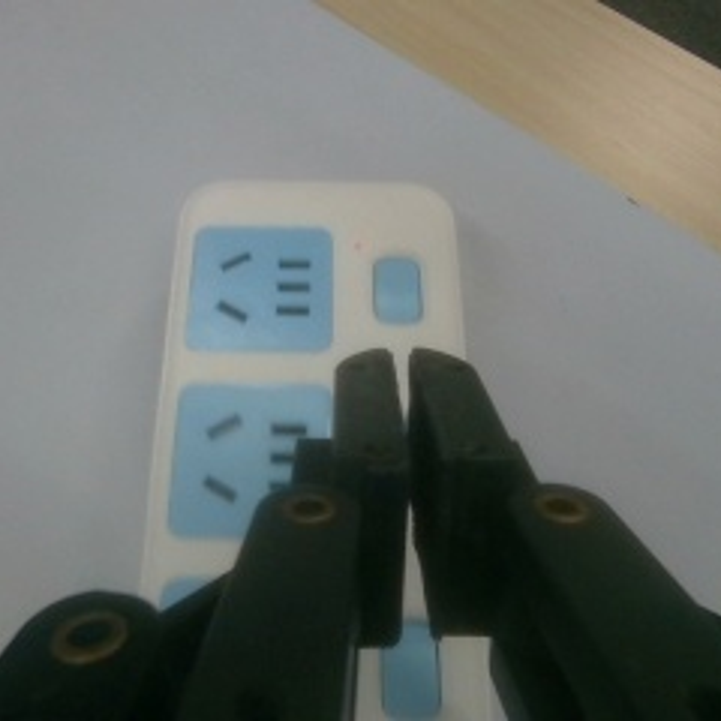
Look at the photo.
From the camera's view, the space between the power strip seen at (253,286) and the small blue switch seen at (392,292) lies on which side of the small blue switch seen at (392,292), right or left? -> Left.
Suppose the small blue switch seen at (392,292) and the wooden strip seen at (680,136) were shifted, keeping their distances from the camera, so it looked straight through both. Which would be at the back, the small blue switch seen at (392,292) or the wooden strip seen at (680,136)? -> The wooden strip.
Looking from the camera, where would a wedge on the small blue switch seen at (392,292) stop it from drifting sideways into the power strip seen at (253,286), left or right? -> Left.
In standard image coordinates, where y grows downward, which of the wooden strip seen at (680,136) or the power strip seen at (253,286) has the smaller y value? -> The wooden strip.
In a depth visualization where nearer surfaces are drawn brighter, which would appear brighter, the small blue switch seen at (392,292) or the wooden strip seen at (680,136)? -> The small blue switch.
